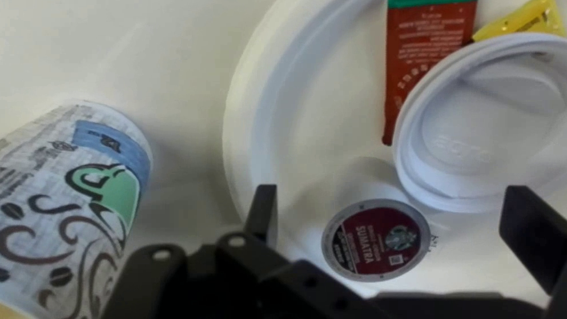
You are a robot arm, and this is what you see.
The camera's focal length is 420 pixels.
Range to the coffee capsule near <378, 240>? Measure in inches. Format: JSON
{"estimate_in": 7.4}
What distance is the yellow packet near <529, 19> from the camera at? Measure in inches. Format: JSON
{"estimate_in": 6.4}
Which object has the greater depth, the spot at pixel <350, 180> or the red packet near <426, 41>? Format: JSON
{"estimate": "spot at pixel <350, 180>"}
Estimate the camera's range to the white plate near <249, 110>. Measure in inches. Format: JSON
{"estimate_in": 7.3}
